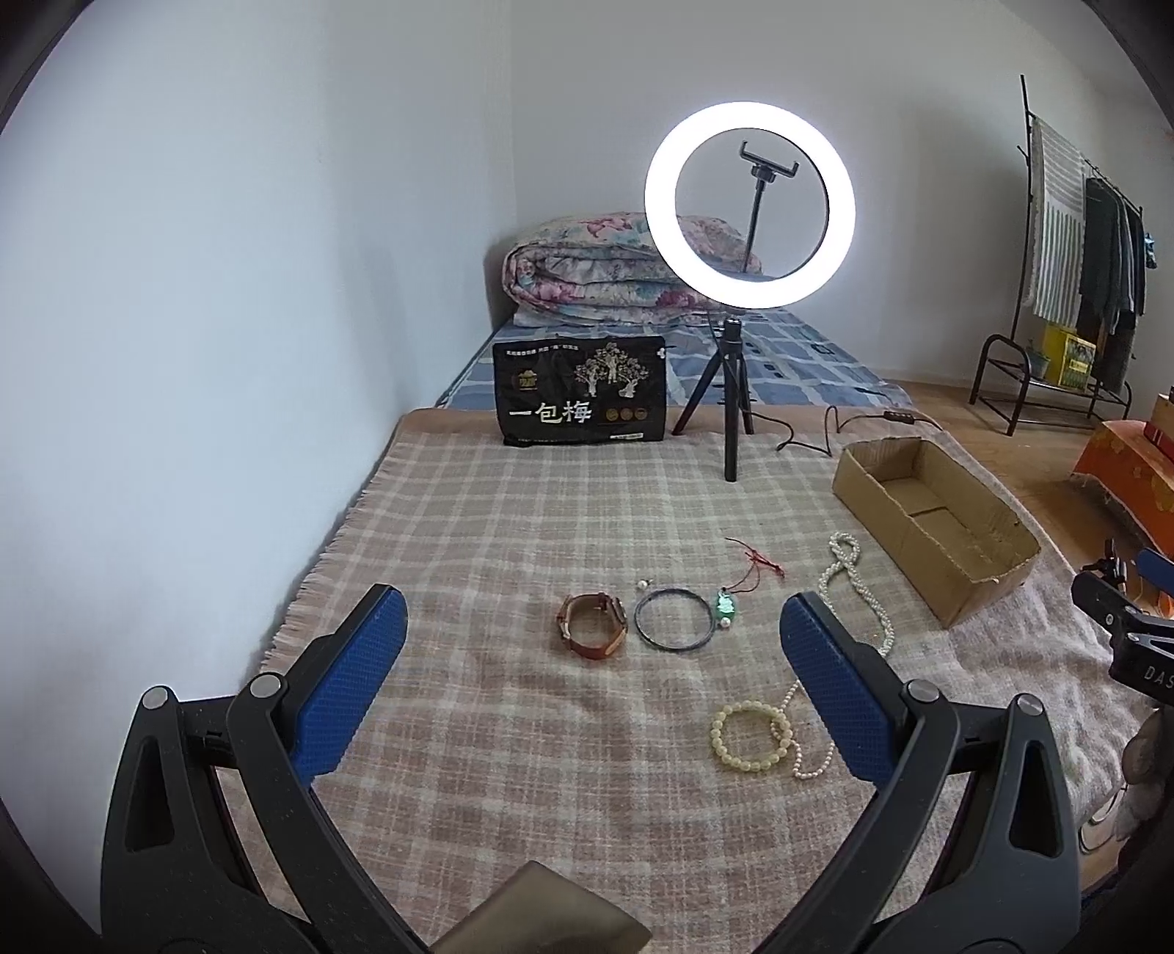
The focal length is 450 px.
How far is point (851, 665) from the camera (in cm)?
7.1
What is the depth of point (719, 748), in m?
0.27
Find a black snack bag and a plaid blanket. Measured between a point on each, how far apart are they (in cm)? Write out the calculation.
Black snack bag: pixel (560, 389), depth ≈ 61.1 cm
Plaid blanket: pixel (499, 750), depth ≈ 26.9 cm
Offset across the image ≈ 30.5 cm
Depth offset = 61.1 - 26.9 = 34.2 cm
Total distance = √(offset across the image² + depth offset²) = √(30.5² + 34.2²) = 45.8 cm
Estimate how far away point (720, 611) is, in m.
0.38
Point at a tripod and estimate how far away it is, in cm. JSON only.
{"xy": [731, 359], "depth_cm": 55.2}
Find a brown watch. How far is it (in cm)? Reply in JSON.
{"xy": [593, 601], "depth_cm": 38.2}
